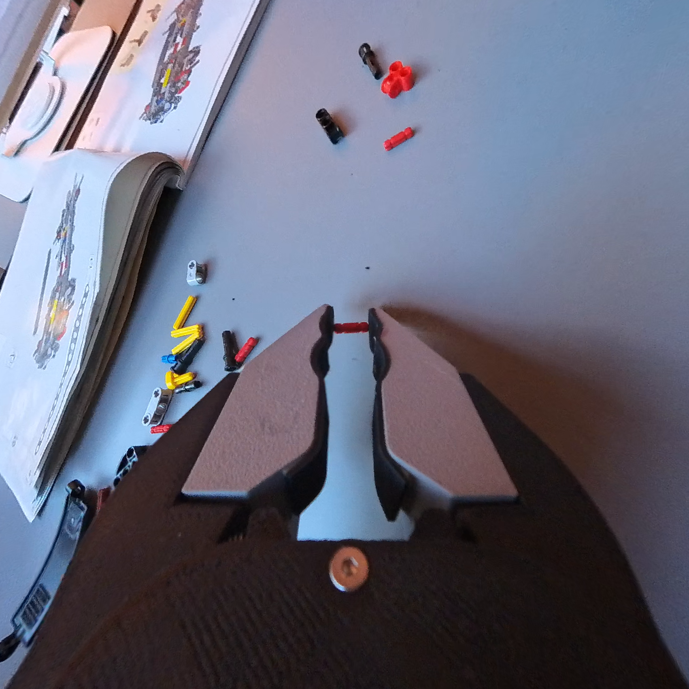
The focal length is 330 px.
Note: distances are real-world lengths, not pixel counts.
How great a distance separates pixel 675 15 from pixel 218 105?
264 mm

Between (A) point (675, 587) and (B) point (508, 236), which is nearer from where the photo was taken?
(A) point (675, 587)

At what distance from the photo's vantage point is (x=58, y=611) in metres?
0.050

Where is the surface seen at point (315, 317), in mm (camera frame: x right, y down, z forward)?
(-11, -10, 122)

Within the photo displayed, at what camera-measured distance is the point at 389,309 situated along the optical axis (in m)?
0.153

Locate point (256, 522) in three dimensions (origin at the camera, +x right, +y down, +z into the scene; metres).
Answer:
(-0.016, 0.032, 0.060)

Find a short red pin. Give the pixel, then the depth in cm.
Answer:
(351, 327), 14.4 cm

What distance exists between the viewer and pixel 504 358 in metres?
0.127

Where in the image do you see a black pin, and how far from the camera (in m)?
(329, 125), 0.186 m

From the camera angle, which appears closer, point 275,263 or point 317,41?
point 275,263

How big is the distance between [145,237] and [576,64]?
0.265 m

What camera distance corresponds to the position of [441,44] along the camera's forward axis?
173mm

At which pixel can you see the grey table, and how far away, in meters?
[553, 204], 0.131 meters

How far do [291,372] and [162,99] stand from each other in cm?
31.3

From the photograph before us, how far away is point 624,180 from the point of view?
0.399 ft

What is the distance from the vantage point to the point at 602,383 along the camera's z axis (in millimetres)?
112

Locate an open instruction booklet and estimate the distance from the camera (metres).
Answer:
(90, 309), 0.215 metres

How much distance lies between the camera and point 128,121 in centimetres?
29.4

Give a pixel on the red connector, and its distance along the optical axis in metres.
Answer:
(398, 78), 0.171 metres

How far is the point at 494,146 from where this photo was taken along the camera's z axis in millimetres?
147

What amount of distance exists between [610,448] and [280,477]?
10.9cm

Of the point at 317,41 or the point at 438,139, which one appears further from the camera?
the point at 317,41
